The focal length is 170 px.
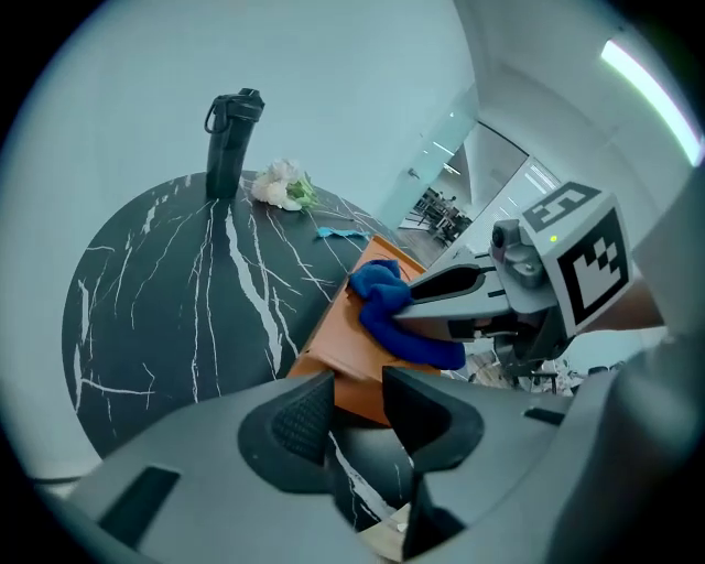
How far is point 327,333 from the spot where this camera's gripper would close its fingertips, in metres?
0.039

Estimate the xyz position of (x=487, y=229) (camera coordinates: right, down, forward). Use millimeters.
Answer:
(1936, -819, 1997)

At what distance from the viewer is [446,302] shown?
0.396 ft

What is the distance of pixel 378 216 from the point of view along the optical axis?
2.051 m

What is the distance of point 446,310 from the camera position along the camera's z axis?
0.115 metres

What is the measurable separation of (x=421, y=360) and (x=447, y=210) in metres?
4.680

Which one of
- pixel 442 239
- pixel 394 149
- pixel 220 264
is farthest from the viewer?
pixel 442 239

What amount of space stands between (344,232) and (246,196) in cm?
24.9

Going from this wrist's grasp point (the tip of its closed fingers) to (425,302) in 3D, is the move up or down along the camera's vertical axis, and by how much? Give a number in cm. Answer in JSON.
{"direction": "up", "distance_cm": 3.9}

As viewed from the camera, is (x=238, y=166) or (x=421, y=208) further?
(x=421, y=208)

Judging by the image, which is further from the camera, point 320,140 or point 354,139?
point 354,139

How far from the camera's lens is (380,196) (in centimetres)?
175.9

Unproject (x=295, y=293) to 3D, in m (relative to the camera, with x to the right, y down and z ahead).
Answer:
(-0.082, 0.011, 0.222)

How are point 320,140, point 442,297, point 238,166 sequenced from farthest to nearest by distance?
1. point 320,140
2. point 238,166
3. point 442,297

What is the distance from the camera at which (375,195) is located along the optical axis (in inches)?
66.44

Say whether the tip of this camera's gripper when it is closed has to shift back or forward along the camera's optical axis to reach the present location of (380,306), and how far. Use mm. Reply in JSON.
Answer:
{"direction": "forward", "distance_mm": 31}

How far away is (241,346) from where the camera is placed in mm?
144

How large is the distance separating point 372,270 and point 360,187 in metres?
1.603

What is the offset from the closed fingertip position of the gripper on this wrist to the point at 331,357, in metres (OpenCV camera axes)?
(-0.027, 0.002, 0.012)

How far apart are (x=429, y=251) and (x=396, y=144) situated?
2610 millimetres

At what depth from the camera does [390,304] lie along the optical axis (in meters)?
0.139

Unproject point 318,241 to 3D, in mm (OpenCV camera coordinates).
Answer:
(-75, -90, 332)

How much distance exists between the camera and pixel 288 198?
33.2cm

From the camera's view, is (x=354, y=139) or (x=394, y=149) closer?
(x=354, y=139)

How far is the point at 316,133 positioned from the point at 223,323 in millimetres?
1212

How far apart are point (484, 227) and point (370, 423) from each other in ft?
9.295

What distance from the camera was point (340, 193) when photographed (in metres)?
1.381
